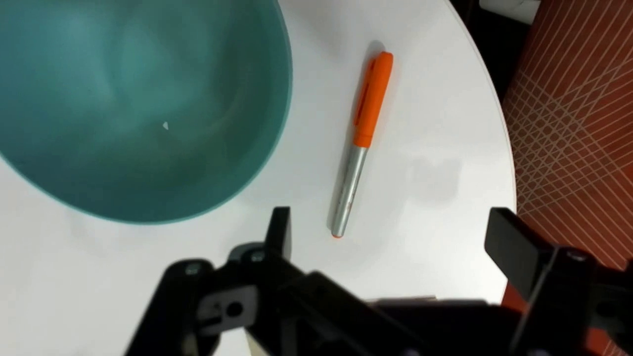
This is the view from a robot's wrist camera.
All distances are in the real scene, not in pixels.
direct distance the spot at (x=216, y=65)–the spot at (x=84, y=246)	0.186 meters
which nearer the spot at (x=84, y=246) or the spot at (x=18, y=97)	The spot at (x=18, y=97)
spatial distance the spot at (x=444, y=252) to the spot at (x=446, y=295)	0.045 meters
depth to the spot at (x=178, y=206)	0.214 meters
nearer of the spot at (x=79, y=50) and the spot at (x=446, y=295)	The spot at (x=79, y=50)
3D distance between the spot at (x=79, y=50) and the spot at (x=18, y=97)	0.045 meters
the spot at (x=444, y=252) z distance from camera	0.301 meters
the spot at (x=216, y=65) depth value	0.238 meters
